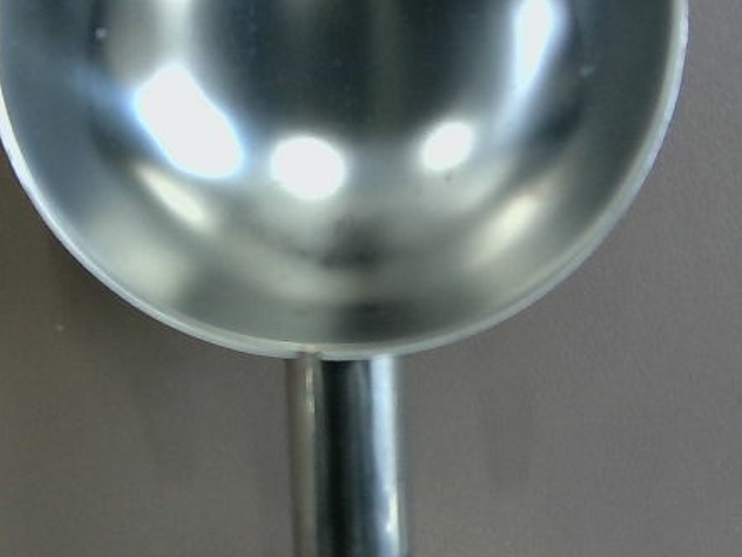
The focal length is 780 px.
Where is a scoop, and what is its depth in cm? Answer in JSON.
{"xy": [335, 56], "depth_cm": 12.7}
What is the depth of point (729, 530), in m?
0.169
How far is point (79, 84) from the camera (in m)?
0.115
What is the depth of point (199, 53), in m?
0.123
